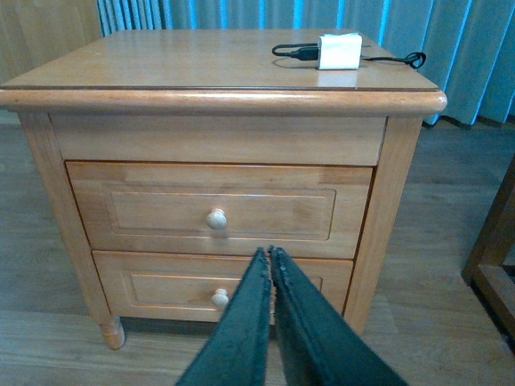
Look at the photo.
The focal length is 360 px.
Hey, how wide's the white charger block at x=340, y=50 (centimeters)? 4.9 cm
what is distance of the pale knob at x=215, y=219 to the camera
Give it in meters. 0.438 m
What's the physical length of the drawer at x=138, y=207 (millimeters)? 364 mm
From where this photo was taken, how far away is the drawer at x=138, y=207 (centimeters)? 45.7 cm
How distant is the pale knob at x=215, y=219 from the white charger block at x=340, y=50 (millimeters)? 250 mm
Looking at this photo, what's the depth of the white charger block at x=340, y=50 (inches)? 16.2 in
